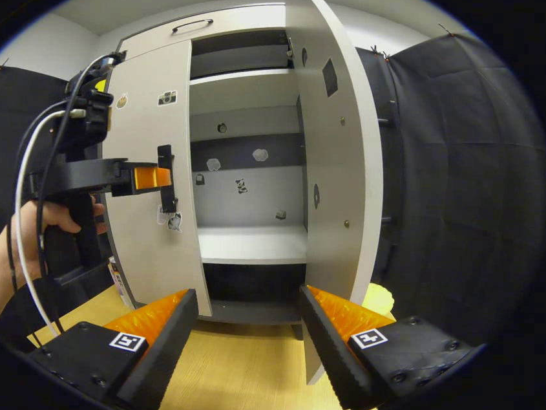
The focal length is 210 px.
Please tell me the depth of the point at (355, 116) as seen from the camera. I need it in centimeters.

12.7

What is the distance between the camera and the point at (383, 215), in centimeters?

83.3

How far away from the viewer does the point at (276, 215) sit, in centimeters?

68.2

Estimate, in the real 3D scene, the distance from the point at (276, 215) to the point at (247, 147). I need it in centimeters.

26.9

